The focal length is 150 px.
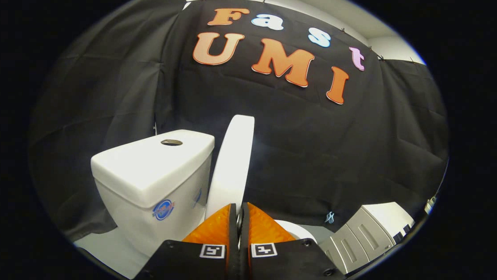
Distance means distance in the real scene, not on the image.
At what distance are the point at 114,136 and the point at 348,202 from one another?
194.9cm

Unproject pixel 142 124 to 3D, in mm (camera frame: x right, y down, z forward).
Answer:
(-693, -127, 761)

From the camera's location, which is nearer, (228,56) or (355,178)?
(228,56)

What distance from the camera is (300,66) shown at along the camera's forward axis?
0.83 m

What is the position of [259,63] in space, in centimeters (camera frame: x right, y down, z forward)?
(7.4, -56.8, 82.5)

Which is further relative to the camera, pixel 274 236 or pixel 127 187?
pixel 127 187

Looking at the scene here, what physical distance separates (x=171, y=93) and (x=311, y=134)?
3.363ft

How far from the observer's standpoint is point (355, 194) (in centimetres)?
100.5

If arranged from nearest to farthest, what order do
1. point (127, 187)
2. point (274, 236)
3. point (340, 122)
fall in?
point (274, 236), point (127, 187), point (340, 122)

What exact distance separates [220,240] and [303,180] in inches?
40.64

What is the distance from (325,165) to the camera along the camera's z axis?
3.151ft

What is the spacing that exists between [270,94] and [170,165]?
2.690 feet

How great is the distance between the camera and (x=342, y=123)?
0.90 m

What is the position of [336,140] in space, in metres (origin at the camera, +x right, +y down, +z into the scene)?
(0.647, -0.004, 0.926)

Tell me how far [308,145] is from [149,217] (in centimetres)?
96.6

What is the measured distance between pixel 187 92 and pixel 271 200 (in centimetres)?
108.1

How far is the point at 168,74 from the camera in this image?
83.3cm

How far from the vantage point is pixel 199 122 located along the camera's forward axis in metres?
0.91

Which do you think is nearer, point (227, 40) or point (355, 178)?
point (227, 40)

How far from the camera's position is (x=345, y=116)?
2.932 ft

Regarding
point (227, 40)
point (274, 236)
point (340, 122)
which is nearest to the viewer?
point (274, 236)

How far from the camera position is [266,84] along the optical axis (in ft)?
2.82

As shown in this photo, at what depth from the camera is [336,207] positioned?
1.04 m
